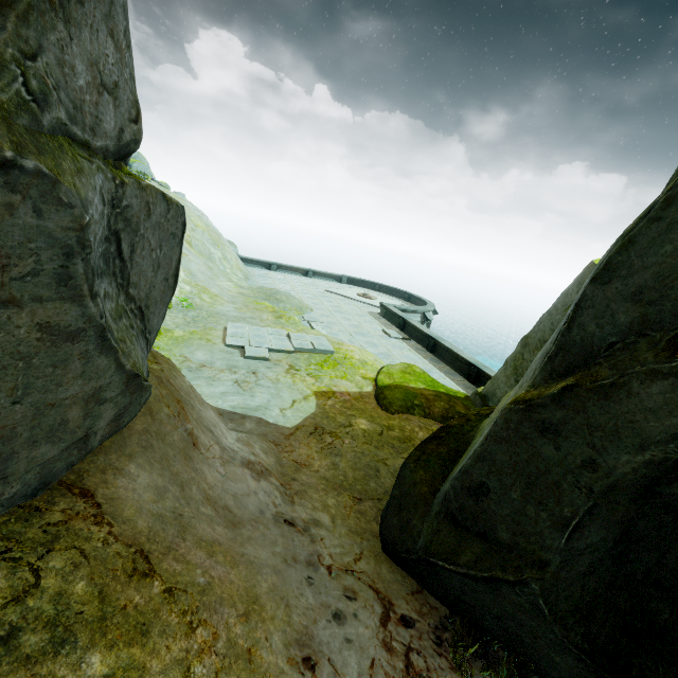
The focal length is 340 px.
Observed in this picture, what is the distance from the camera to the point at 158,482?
3.47 m

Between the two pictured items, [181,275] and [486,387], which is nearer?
[486,387]

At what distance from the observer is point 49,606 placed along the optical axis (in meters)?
2.07

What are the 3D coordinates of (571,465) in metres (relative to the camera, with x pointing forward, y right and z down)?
(3.44, 2.36, 1.28)

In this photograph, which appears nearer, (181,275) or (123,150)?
(123,150)

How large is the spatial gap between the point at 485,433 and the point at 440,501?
1207 mm

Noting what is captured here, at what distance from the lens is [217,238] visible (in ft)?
86.8

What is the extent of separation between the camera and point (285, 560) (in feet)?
13.3

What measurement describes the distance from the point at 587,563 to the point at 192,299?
51.0ft

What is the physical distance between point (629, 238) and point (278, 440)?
6639mm

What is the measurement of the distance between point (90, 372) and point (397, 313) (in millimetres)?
21283

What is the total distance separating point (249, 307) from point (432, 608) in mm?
14670

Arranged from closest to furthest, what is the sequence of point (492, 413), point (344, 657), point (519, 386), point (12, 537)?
point (12, 537), point (344, 657), point (519, 386), point (492, 413)

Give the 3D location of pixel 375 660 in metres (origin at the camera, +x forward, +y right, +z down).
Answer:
(3.51, 0.38, 3.33)

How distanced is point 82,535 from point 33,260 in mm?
2078

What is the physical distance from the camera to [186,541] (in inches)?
128

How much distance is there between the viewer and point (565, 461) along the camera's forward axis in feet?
11.4

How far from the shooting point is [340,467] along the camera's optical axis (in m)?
6.97

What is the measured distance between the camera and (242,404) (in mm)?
8422

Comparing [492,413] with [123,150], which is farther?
[492,413]

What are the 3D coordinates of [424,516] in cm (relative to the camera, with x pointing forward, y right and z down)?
(488, 123, 255)

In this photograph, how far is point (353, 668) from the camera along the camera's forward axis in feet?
10.9

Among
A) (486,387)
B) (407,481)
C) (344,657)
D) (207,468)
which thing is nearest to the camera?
(344,657)
